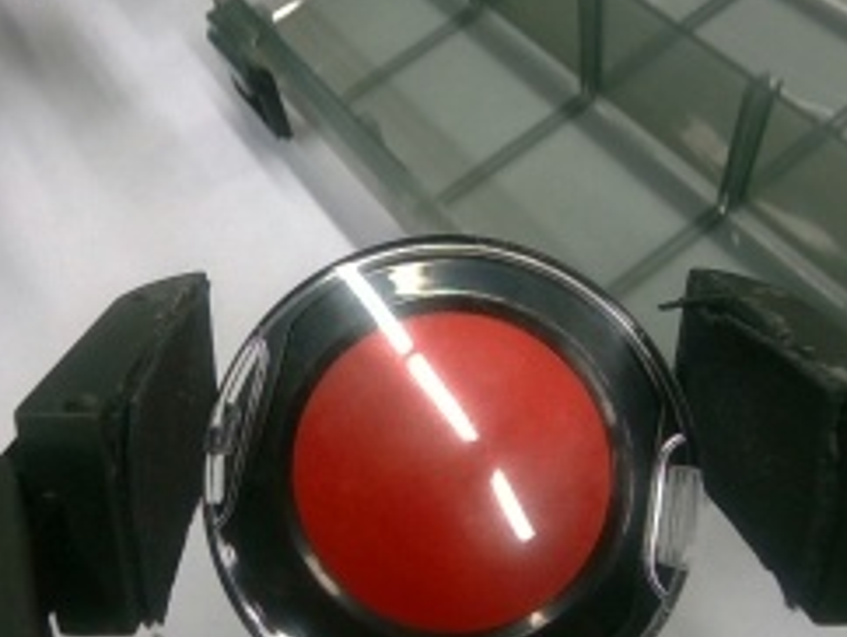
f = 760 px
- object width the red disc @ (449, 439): 3.5 cm.
